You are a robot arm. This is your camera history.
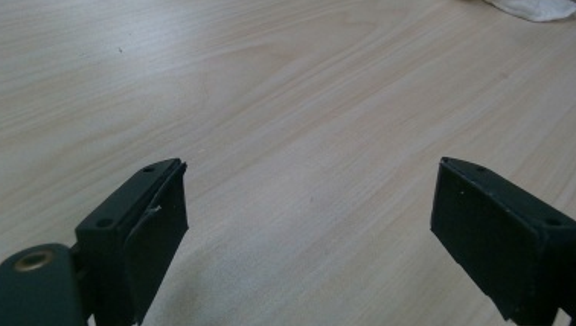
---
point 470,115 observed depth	19.8 cm
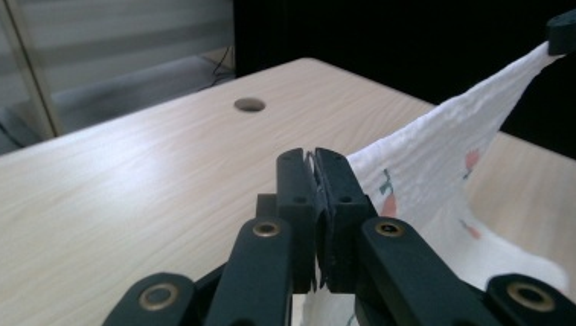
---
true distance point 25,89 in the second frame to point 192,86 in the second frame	87.8 cm
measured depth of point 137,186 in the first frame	7.7 cm
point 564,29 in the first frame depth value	27.9 cm
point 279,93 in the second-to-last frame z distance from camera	18.5 cm
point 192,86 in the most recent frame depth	192.9 cm
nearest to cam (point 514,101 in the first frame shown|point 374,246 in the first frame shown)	Point 374,246 in the first frame shown
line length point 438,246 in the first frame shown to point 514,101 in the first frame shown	12.7 cm
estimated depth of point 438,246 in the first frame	14.7 cm
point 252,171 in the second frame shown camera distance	38.8 cm
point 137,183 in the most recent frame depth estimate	35.1 cm
